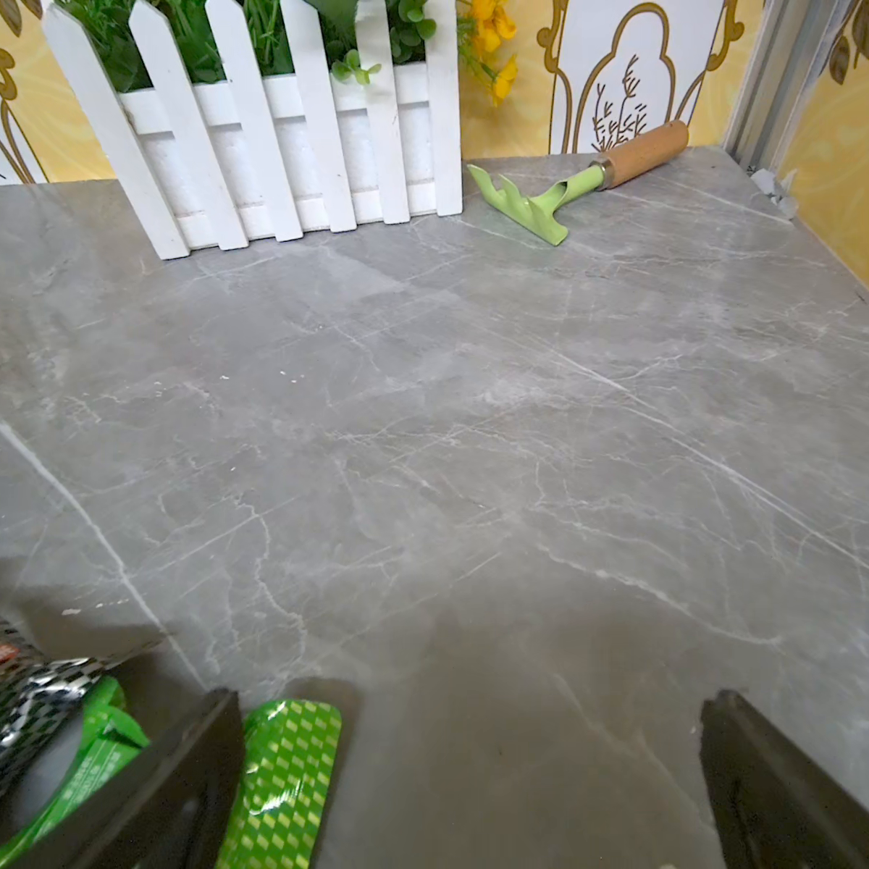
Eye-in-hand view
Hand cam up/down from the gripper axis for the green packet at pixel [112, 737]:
down
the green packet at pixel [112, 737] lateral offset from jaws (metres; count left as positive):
+0.10
